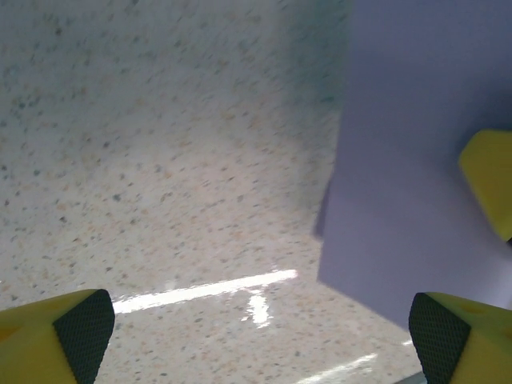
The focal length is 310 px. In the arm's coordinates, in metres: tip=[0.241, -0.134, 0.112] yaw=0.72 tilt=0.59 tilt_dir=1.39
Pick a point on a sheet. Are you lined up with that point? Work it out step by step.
Sheet: at (416, 160)
Going straight down, the gripper lands at: (179, 230)
Gap right in the picture: about 0.083 m
Gap up in the picture: about 0.043 m
Picture right, in the arm's axes = (cos(yaw), sin(yaw)) = (cos(0.72), sin(0.72)) = (0.752, 0.659)
Picture up, in the arm's axes = (-sin(yaw), cos(yaw)) = (-0.659, 0.752)
Move = gap right * picture right + gap up * picture up = 0.083 * (0.752, 0.659) + 0.043 * (-0.659, 0.752) = (0.034, 0.087) m
Target = tip + move = (0.241, -0.134) + (0.034, 0.087) = (0.275, -0.047) m
Distance to move = sqrt(0.034^2 + 0.087^2) = 0.093 m
Lined up (within 0.02 m)? 0.093 >= 0.02, so no
